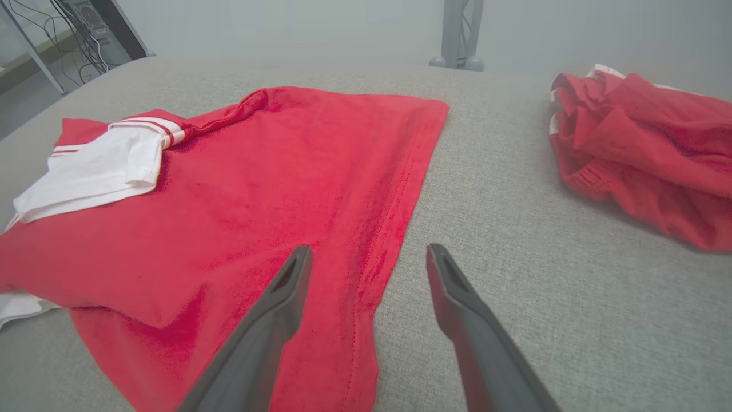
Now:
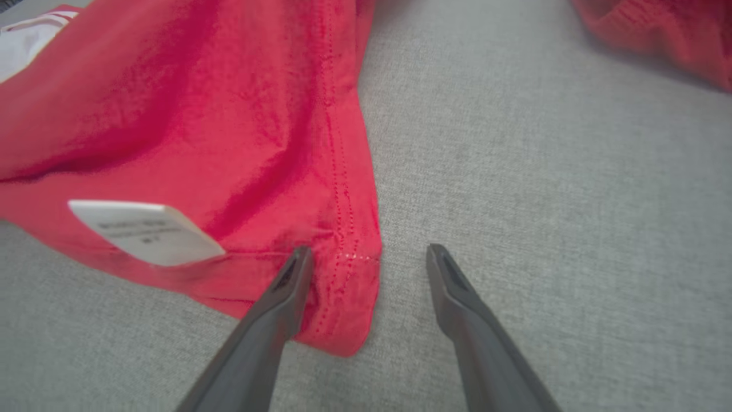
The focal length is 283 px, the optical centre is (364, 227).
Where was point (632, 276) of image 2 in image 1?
[573, 389]
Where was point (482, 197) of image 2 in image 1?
hidden
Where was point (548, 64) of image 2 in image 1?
[527, 205]
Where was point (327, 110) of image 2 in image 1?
[359, 232]
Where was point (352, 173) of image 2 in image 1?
[373, 284]
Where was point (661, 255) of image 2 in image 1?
[598, 374]
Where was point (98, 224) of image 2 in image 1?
moved
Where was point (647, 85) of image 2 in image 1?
[603, 229]
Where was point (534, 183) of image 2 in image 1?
[506, 306]
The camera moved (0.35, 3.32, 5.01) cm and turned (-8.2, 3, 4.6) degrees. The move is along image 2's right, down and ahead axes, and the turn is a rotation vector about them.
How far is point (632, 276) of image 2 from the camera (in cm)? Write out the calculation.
In image 1: (573, 389)
Lens distortion: too large to triangulate
Estimated depth ≈ 9.8 cm
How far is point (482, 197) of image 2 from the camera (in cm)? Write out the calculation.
In image 1: hidden, so can't triangulate
Estimated depth ≈ 11.6 cm
